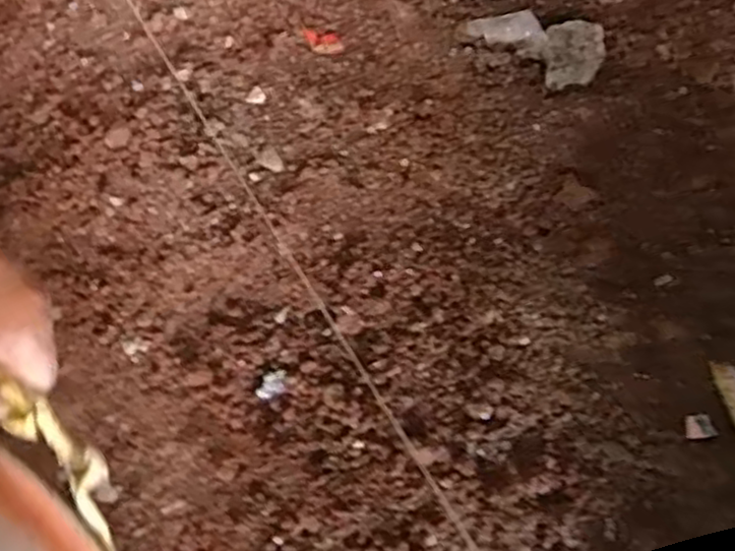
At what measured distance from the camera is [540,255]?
46.7cm

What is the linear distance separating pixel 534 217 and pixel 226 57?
226 millimetres

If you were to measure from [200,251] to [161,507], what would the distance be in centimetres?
15.3

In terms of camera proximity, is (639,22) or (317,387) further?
(639,22)

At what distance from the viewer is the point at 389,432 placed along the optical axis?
429 mm

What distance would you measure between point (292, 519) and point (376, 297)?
13.7 centimetres

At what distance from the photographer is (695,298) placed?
453mm

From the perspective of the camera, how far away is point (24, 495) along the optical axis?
0.317 metres

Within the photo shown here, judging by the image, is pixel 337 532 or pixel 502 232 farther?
pixel 502 232

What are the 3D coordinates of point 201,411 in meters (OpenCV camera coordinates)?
(-0.099, 0.081, 0.442)

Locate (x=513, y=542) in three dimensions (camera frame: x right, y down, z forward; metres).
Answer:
(0.081, 0.149, 0.421)

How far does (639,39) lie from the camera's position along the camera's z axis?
1.595 feet

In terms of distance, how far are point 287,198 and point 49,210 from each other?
0.151m

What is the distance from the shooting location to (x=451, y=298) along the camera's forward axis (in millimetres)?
458

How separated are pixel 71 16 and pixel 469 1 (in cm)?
27.0

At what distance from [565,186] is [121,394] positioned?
302 mm

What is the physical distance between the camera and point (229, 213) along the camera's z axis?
0.457 meters

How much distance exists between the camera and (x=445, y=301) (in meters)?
0.457

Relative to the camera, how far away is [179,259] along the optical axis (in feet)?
1.503

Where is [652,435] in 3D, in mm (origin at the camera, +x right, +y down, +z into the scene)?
(163, 92, 438)

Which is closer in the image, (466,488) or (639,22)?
(466,488)
